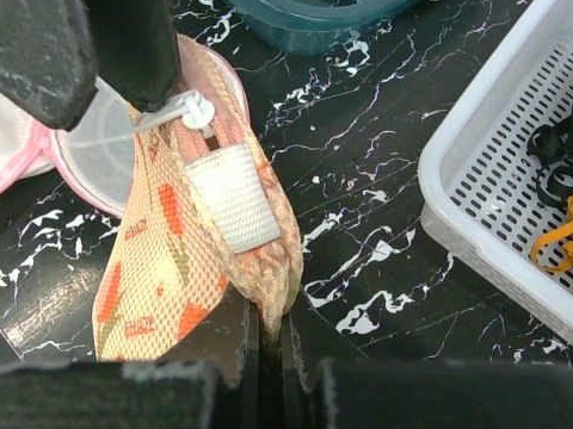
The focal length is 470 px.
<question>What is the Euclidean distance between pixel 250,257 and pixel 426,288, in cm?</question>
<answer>About 30.4 centimetres.</answer>
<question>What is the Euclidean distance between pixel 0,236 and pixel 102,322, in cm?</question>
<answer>About 18.7 centimetres.</answer>
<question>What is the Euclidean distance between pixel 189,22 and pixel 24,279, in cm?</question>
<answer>About 26.4 centimetres.</answer>
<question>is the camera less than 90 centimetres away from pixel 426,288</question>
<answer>Yes.</answer>
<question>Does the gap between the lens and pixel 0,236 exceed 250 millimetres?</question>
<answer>Yes.</answer>
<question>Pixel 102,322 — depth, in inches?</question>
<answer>About 8.4 inches.</answer>
